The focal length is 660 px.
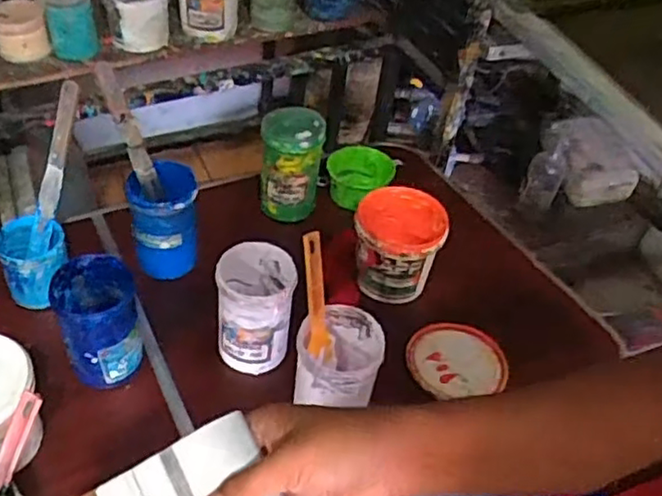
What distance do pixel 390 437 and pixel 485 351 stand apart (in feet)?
1.789

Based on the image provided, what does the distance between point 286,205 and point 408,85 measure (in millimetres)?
825

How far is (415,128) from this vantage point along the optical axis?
190.0cm

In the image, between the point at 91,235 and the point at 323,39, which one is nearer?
the point at 91,235

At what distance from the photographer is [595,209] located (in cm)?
188.6

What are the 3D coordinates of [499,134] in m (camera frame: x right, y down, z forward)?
(0.485, -0.330, 1.966)

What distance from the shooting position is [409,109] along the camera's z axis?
1.841 metres

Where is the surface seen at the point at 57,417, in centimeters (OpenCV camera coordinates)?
(-33.0, 20.5, 77.3)

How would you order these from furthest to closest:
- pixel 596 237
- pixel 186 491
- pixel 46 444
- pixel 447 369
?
1. pixel 596 237
2. pixel 447 369
3. pixel 46 444
4. pixel 186 491

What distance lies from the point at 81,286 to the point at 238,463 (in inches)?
18.38

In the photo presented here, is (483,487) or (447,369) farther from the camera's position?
(447,369)

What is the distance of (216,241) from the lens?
0.995m

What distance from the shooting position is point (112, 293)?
79.2 cm

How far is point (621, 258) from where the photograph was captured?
6.188 ft

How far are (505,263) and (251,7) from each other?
0.669m

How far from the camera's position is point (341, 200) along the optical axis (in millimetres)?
1118

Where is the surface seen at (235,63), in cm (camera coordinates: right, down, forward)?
(-18.7, -36.2, 127.3)

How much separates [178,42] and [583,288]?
1.277 m

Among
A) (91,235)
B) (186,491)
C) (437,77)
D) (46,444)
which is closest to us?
(186,491)

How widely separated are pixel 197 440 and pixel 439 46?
1154 millimetres

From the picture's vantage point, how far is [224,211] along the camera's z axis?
1.035 meters

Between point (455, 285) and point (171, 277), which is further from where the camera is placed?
point (455, 285)

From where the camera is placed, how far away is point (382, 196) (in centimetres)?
96.6
